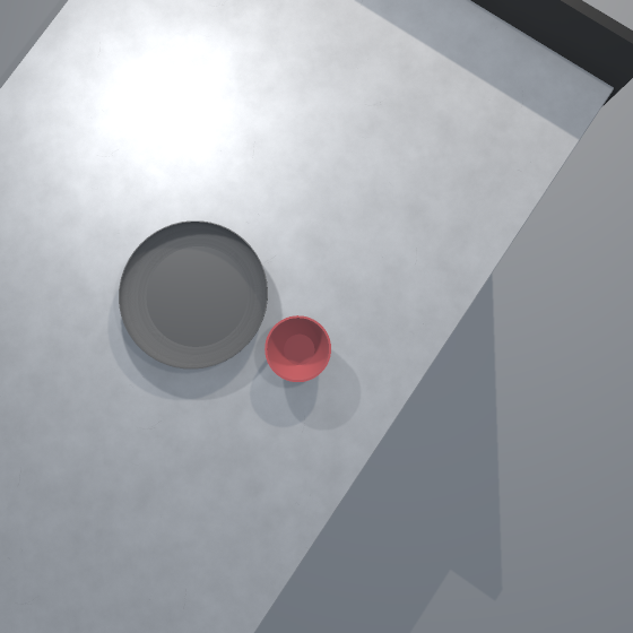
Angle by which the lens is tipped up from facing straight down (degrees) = 6
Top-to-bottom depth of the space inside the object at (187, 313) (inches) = 1.1
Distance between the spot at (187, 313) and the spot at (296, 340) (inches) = 8.0
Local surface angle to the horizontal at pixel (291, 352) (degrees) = 1
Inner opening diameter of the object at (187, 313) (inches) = 10.2
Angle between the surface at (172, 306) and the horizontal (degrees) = 0
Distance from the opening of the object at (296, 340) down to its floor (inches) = 1.6
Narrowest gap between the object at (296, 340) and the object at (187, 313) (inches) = 0.9
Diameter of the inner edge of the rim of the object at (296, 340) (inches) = 4.2
